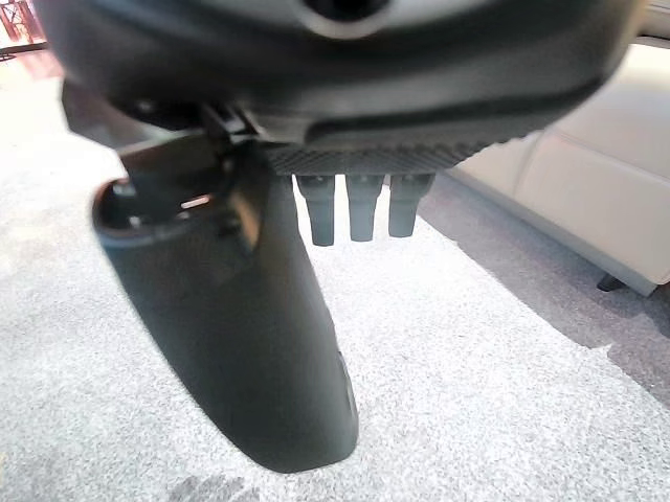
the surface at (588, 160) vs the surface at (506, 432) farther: surface at (588, 160)
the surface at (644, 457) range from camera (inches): 13
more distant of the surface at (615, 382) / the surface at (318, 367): surface at (615, 382)
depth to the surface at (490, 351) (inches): 18
